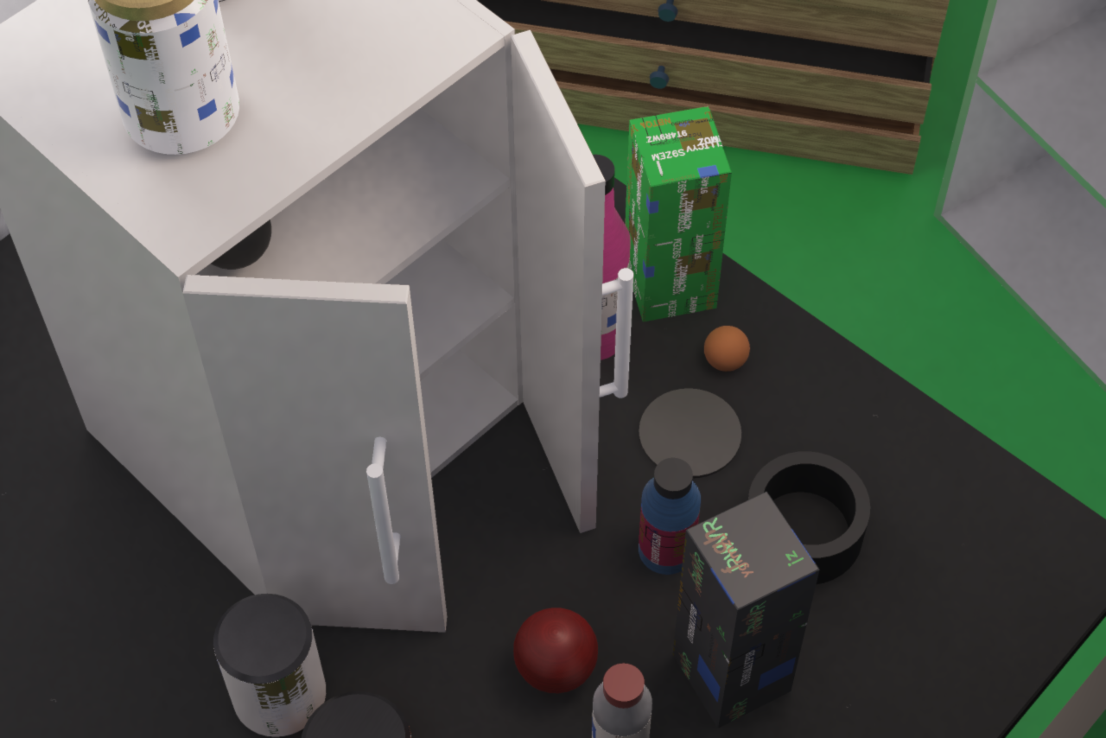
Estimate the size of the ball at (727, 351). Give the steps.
True span ≈ 3.9 cm
Endpoints: (727, 326), (727, 371)
Span in the image = 371 − 326 = 45 px
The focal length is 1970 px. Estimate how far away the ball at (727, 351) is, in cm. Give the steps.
Distance = focal length × true span / span in the image = 1970 × 3.9 / 45 = 170.7 cm
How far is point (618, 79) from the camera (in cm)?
290.6
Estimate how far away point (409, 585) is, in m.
1.527
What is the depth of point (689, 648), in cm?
152.9
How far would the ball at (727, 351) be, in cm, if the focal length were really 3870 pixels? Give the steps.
Distance = focal length × true span / span in the image = 3870 × 3.9 / 45 = 335.4 cm
